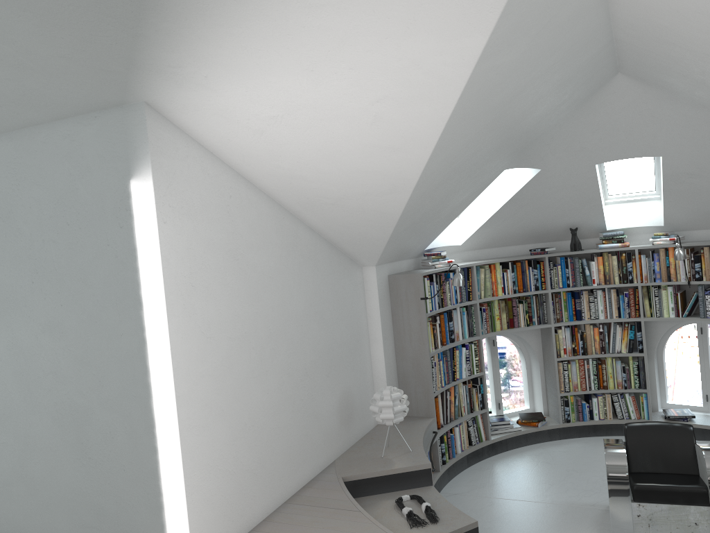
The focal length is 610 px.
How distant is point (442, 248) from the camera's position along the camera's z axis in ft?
21.3

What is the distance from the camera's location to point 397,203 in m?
4.30

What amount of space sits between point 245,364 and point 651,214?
490cm

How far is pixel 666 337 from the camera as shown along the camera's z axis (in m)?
6.92

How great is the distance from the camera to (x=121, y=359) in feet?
11.5

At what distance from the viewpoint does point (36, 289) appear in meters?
3.76

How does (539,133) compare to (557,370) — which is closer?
(539,133)

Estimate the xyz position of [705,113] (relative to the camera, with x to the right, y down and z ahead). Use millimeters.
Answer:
(2753, -1056, 4827)

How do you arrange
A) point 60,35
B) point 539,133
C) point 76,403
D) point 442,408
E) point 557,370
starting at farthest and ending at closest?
point 557,370 > point 442,408 > point 539,133 > point 76,403 > point 60,35

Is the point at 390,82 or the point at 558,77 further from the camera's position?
the point at 558,77

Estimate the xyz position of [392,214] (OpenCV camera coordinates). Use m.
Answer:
(0.28, -0.24, 4.50)

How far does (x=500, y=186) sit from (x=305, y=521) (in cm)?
373

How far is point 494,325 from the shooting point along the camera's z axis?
21.8ft

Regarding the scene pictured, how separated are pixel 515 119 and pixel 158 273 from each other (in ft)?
8.22

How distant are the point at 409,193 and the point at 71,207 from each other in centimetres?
210

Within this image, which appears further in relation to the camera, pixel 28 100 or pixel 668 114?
pixel 668 114

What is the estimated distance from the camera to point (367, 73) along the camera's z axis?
2.93m

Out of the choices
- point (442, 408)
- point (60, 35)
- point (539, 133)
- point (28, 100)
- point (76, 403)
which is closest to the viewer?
point (60, 35)

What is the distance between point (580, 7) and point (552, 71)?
0.68 metres

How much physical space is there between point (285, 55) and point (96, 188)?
4.69 ft

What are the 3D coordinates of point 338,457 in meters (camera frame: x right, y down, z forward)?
(-0.14, 1.70, 4.98)

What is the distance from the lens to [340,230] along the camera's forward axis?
191 inches

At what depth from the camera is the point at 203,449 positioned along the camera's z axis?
3.52m
